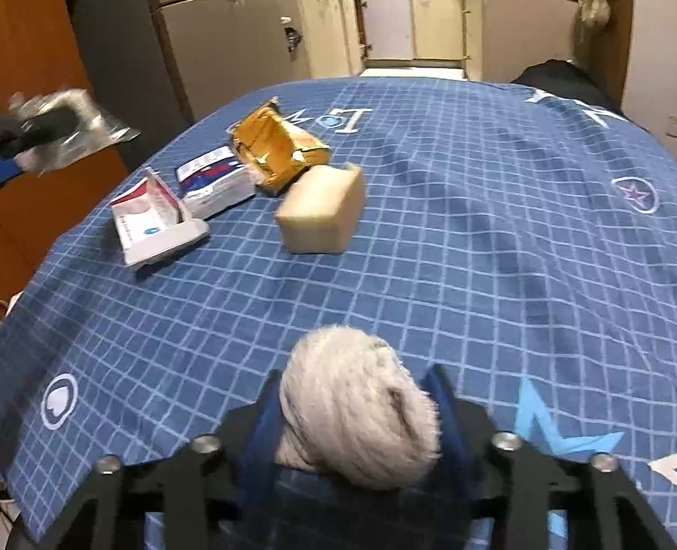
With point (x=569, y=328) set to zero depth, point (x=597, y=262) sits at 0.021 m.
With point (x=350, y=462) set to zero depth, point (x=438, y=257) sits at 0.082 m.
With point (x=557, y=227) set to zero depth, point (x=304, y=95) sits at 0.239 m.
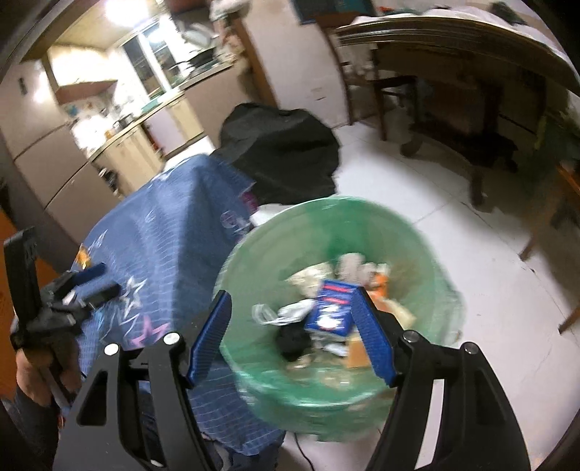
With point (x=274, y=225) set to zero depth, point (x=331, y=185) sits at 0.773 m.
With point (x=143, y=340) set to zero depth, point (x=259, y=254) sits at 0.097 m.
With point (x=200, y=372) set to zero depth, point (x=312, y=367) sits at 0.191 m.
